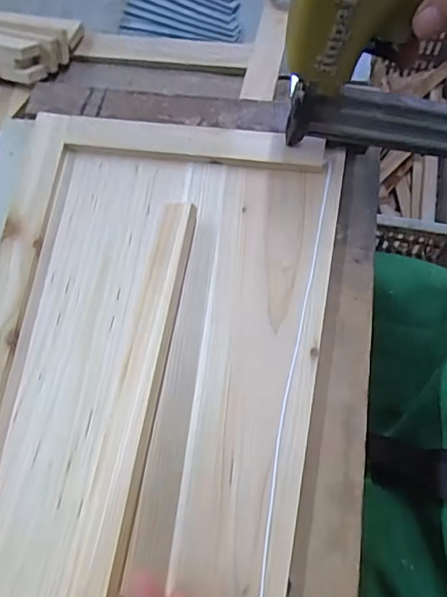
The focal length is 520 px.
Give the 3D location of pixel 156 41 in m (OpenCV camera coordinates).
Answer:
(-0.060, -0.230, 0.464)

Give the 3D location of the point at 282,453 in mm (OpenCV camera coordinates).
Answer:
(37, 96, 325)

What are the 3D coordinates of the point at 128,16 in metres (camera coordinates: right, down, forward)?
(-0.089, -0.265, 0.487)

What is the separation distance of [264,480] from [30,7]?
1.604 feet

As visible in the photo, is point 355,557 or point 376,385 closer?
point 355,557

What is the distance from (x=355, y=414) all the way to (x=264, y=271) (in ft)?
0.376

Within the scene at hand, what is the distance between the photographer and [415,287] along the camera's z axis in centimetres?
47.9

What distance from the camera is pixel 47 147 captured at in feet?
1.356

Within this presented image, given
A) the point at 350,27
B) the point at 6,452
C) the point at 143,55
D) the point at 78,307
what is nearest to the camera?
the point at 350,27

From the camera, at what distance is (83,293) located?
0.368 meters

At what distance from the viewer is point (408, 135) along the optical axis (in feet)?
1.225

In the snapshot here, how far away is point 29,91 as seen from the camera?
0.438 m

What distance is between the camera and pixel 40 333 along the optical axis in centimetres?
35.7

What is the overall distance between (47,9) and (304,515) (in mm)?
507

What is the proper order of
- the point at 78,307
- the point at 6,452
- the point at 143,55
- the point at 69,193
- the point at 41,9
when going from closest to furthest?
the point at 6,452, the point at 78,307, the point at 69,193, the point at 143,55, the point at 41,9

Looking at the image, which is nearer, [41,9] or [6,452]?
[6,452]

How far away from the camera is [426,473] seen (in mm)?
390

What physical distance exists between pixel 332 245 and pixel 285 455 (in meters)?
0.155

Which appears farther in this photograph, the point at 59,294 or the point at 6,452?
the point at 59,294

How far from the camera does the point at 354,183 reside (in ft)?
1.327

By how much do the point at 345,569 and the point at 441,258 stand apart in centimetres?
69.3

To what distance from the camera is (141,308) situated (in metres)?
0.357

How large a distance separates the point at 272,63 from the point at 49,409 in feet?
1.055
